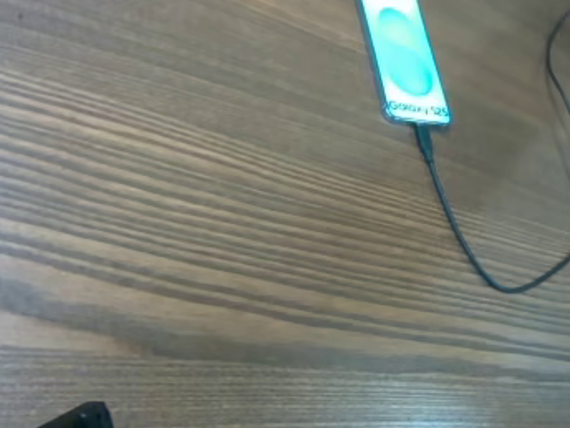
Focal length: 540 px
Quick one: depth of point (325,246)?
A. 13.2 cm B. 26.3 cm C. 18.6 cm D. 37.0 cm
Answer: D
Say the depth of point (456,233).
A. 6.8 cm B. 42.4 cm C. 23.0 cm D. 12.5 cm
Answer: B
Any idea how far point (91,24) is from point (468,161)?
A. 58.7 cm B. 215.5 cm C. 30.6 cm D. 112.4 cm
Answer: C
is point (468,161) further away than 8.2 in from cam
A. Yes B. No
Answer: A
